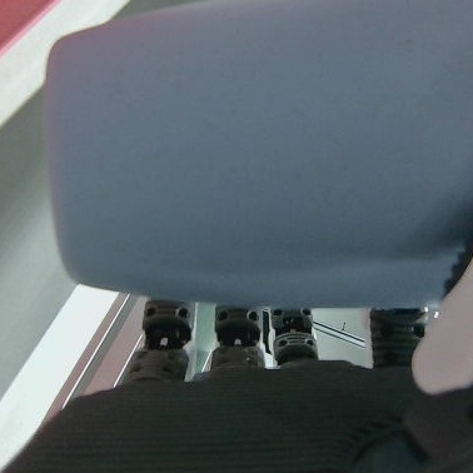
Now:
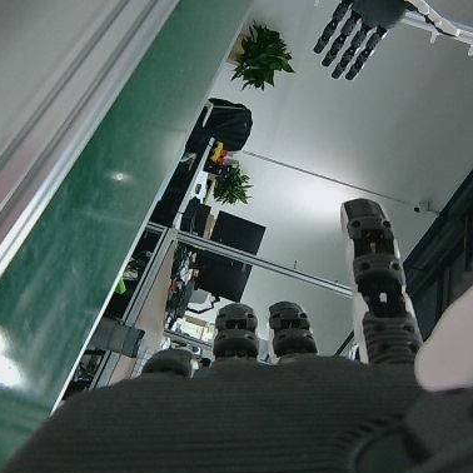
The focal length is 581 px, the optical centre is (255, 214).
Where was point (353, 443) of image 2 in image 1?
on the gripper
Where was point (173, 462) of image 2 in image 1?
on the gripper
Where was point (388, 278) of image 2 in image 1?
moved
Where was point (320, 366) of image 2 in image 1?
on the gripper
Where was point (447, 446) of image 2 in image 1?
on the gripper
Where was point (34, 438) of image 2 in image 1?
on the gripper
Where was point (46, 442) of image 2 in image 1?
on the gripper
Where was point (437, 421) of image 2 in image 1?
on the gripper
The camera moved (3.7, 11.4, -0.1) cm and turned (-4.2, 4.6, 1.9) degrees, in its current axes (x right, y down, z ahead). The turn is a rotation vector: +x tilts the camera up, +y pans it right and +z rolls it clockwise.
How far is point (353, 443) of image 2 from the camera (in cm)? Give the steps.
Same point in image 1: it moves with the camera, so can't triangulate
Estimated depth ≈ 9.0 cm
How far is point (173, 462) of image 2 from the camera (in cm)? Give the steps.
Same point in image 1: it moves with the camera, so can't triangulate
Estimated depth ≈ 8.8 cm
